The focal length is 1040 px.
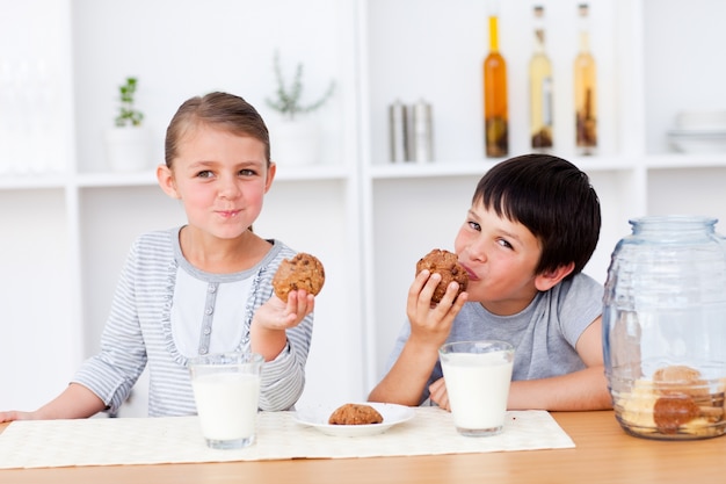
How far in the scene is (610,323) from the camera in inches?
49.2

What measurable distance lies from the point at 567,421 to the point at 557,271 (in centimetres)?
36

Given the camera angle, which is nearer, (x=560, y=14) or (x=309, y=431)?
(x=309, y=431)

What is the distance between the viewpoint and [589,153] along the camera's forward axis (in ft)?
9.41

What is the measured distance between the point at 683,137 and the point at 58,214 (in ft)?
5.75

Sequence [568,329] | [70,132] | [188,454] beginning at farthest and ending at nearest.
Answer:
1. [70,132]
2. [568,329]
3. [188,454]

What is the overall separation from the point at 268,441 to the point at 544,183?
621mm

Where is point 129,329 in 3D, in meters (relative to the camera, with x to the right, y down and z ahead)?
(-0.39, 0.14, 1.73)

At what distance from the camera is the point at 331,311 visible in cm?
297

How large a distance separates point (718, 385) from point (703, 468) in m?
0.15

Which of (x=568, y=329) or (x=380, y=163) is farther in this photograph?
(x=380, y=163)

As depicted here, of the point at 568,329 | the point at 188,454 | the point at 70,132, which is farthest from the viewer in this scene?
the point at 70,132

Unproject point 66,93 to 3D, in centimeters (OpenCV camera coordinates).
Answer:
(-76, -38, 267)

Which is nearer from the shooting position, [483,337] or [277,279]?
[277,279]

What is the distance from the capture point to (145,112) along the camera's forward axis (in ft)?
9.45

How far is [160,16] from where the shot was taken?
2.89 meters

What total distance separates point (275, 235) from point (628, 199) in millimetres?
992

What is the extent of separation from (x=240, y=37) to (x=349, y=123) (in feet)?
1.45

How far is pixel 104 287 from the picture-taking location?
9.59ft

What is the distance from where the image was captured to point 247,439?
1176mm

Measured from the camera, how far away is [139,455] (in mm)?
1163

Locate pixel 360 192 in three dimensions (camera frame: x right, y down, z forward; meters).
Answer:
(-0.01, -0.13, 2.74)

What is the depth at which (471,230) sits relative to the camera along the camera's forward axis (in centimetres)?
158
